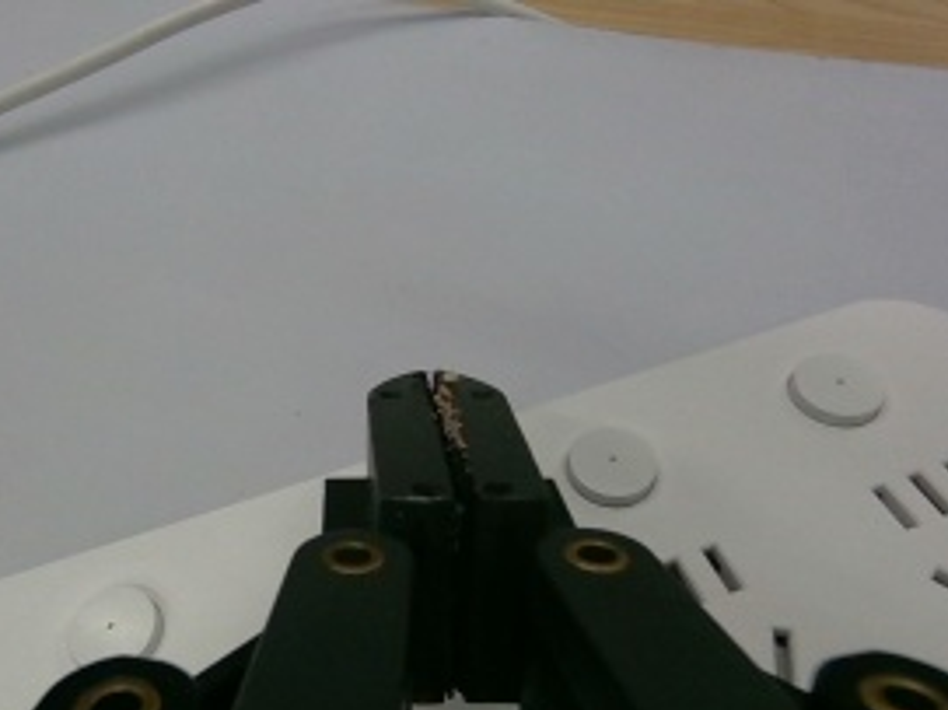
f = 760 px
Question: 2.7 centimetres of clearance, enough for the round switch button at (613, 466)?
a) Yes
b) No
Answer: a

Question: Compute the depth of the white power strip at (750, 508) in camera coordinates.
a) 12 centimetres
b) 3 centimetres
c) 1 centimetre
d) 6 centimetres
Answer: a

